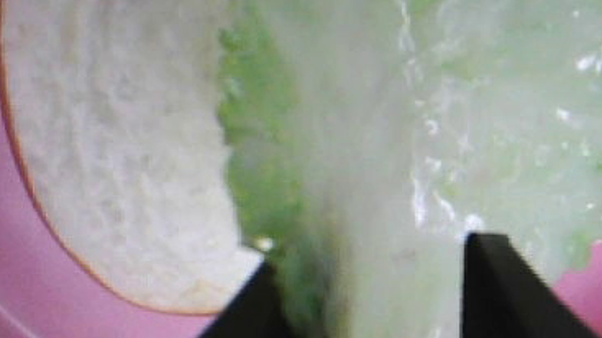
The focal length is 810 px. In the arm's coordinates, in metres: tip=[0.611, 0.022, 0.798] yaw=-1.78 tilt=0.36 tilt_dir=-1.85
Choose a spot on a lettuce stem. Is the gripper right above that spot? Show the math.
Lettuce stem: at (373, 330)
Spot straight below the gripper: (385, 293)
Offset right in the image ≈ -0.007 m
Offset up in the image ≈ 0.006 m, after correcting for the viewing angle (in raw pixels, the point is below the landing spot)
Image right, in the arm's axes = (cos(yaw), sin(yaw)) = (cos(-1.78), sin(-1.78)) = (-0.208, -0.978)
Image up, in the arm's axes = (-sin(yaw), cos(yaw)) = (0.978, -0.208)
Move = offset right × image right + offset up × image up = -0.007 × (-0.208, -0.978) + 0.006 × (0.978, -0.208) = (0.007, 0.006) m
New position = tip + move = (0.611, 0.022) + (0.007, 0.006) = (0.618, 0.028) m
Distance to move = √(0.007² + 0.006²) = 0.009 m
Lined up (within 0.02 m)? 0.009 < 0.02, so yes
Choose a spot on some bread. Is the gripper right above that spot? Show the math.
Bread: at (94, 135)
Spot straight below the gripper: (385, 293)
Offset right in the image ≈ -0.037 m
Offset up in the image ≈ 0.013 m
Image right, in the arm's axes = (cos(yaw), sin(yaw)) = (cos(-1.78), sin(-1.78)) = (-0.208, -0.978)
Image up, in the arm's axes = (-sin(yaw), cos(yaw)) = (0.978, -0.208)
Move = offset right × image right + offset up × image up = -0.037 × (-0.208, -0.978) + 0.013 × (0.978, -0.208) = (0.020, 0.033) m
New position = tip + move = (0.611, 0.022) + (0.020, 0.033) = (0.631, 0.055) m
Distance to move = √(0.020² + 0.033²) = 0.039 m
Lined up (within 0.02 m)? 0.039 ≥ 0.02, so no
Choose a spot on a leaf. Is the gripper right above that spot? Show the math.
Leaf: at (437, 51)
Spot straight below the gripper: (385, 293)
Offset right in the image ≈ 0.009 m
Offset up in the image ≈ 0.035 m
Image right, in the arm's axes = (cos(yaw), sin(yaw)) = (cos(-1.78), sin(-1.78)) = (-0.208, -0.978)
Image up, in the arm's axes = (-sin(yaw), cos(yaw)) = (0.978, -0.208)
Move = offset right × image right + offset up × image up = 0.009 × (-0.208, -0.978) + 0.035 × (0.978, -0.208) = (0.032, -0.016) m
New position = tip + move = (0.611, 0.022) + (0.032, -0.016) = (0.643, 0.006) m
Distance to move = √(0.032² + (-0.016)²) = 0.036 m
Lined up (within 0.02 m)? 0.036 ≥ 0.02, so no
